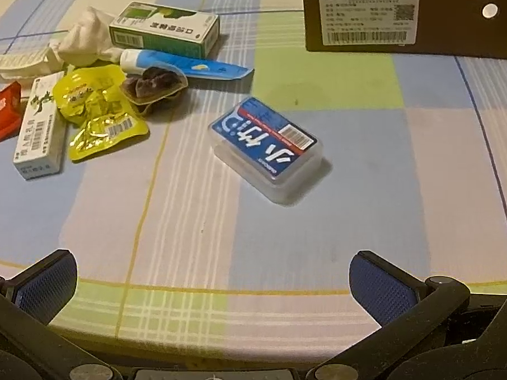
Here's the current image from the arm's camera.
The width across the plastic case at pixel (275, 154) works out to 0.06 m.
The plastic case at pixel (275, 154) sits 0.31 m from the camera.
